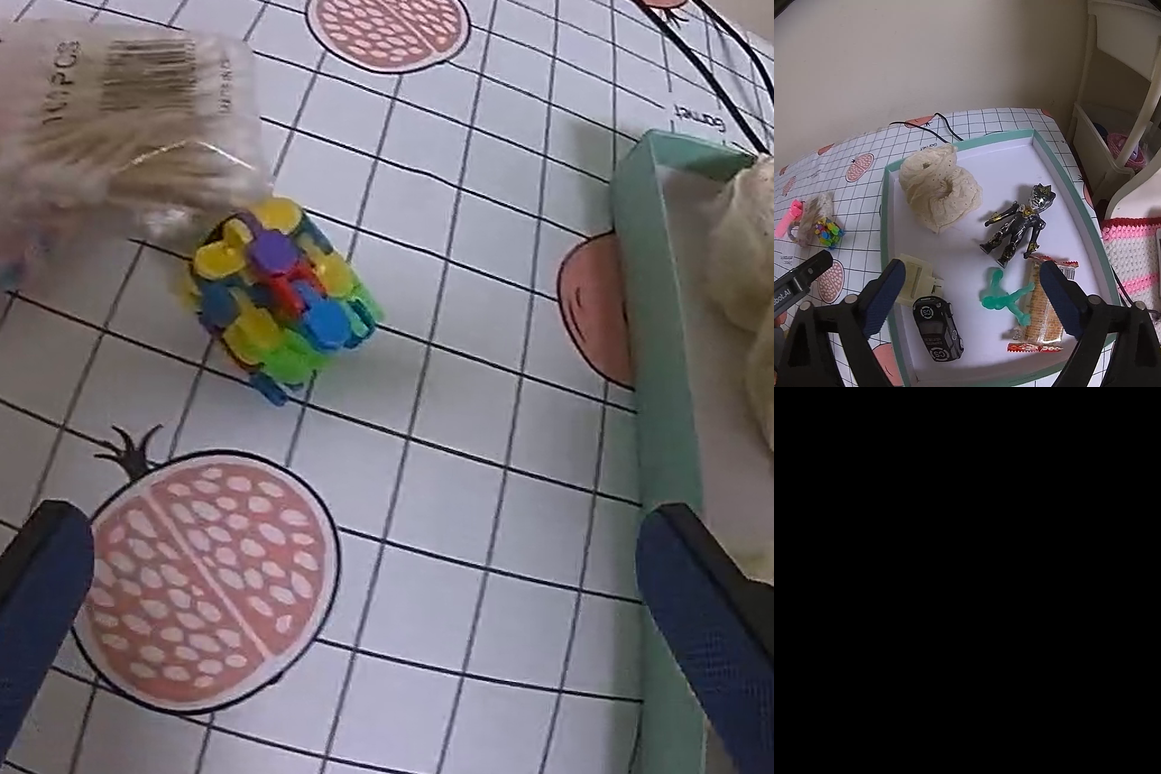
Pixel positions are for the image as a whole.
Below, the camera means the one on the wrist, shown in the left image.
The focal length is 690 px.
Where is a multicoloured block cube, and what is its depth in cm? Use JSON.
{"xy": [283, 298], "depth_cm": 15.3}
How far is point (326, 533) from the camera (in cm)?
16.7
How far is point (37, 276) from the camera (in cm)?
17.8
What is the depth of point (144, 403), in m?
0.17
